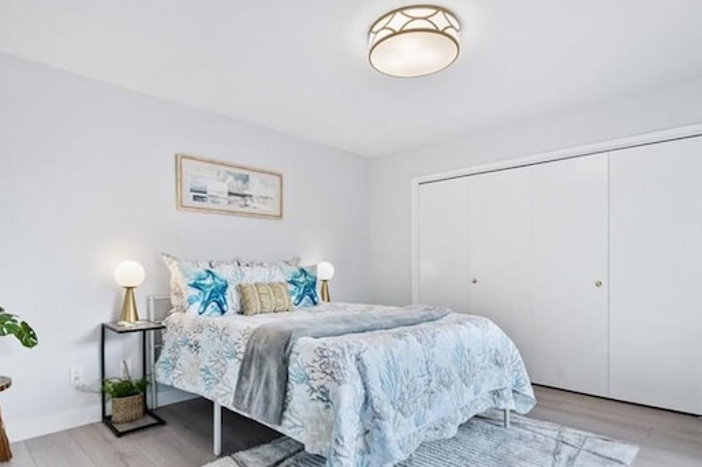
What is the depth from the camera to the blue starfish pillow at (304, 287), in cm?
356.4
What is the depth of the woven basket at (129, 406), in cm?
282.8
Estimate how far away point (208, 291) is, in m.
2.978
